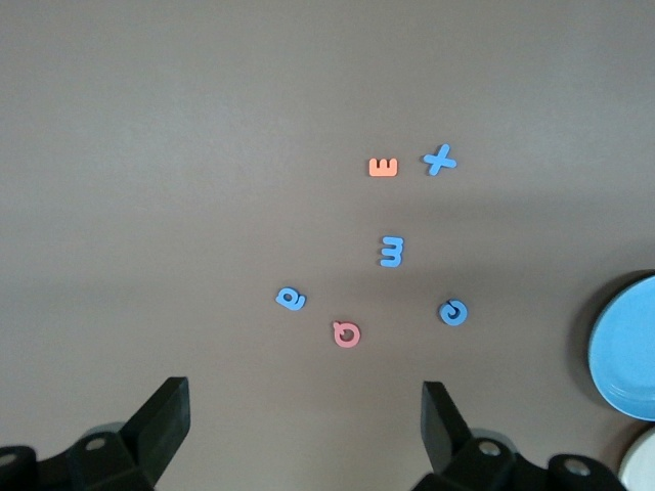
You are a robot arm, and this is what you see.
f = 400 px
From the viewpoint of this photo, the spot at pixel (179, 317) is 20.0 inches away.
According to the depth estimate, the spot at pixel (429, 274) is 19.5 inches from the camera.
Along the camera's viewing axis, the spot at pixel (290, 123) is 18.2 inches out.
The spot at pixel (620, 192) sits 18.7 inches from the camera.
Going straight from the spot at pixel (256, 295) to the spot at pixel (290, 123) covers 8.4 inches.
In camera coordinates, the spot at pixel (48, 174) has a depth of 18.6 inches.
